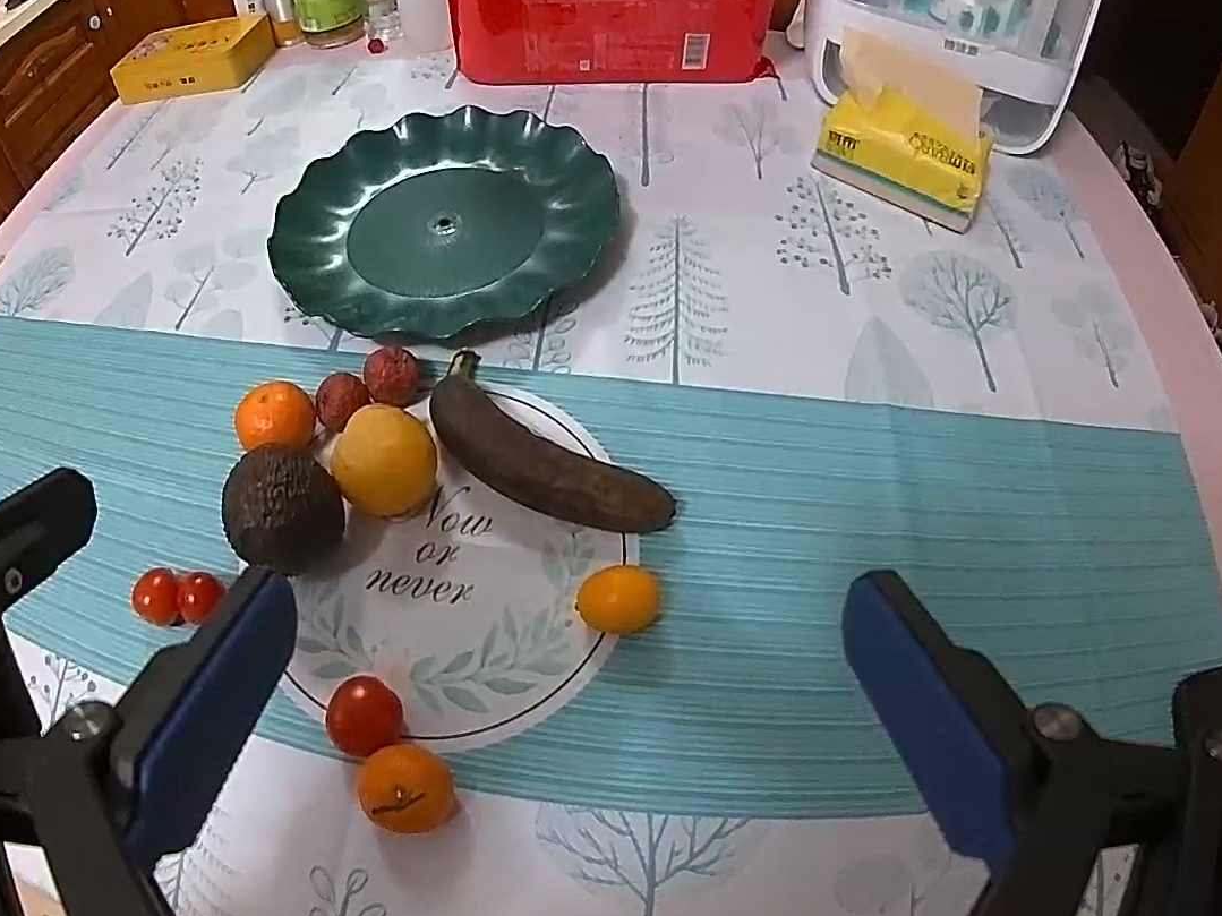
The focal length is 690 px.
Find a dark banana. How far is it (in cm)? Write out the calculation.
Location: (518, 463)
Edge pixels: (435, 387), (639, 531)
Apparent size = √((639 - 435)² + (531 - 387)²) = 250 px
True size ≈ 12.9 cm
Depth = focal length · true size / apparent size = 690 · 12.9 / 250 = 35.6 cm
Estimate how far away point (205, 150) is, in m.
0.56
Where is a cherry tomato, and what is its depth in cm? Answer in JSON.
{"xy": [360, 713], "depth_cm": 25.8}
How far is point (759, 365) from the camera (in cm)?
39.7
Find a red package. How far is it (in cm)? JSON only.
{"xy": [537, 13], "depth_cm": 52.8}
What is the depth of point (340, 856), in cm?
23.8
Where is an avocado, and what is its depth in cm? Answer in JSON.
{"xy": [284, 508], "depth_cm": 28.8}
